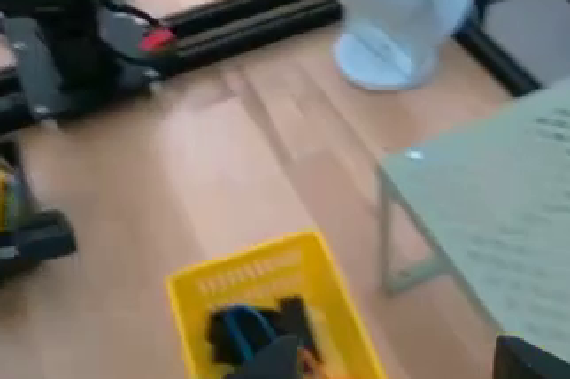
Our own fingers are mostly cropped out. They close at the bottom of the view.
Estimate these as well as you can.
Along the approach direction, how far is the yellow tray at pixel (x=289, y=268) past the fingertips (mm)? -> About 304 mm.
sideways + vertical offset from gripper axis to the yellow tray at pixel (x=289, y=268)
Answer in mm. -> Left: 57 mm, then down: 97 mm.
